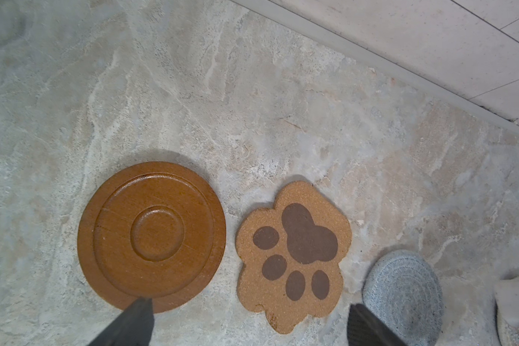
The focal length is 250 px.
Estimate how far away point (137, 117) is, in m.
0.213
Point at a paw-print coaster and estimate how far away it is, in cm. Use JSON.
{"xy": [291, 239], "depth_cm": 23.7}
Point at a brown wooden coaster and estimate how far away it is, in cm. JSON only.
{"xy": [152, 226], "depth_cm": 20.1}
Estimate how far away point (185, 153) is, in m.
0.221
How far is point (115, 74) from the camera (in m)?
0.212
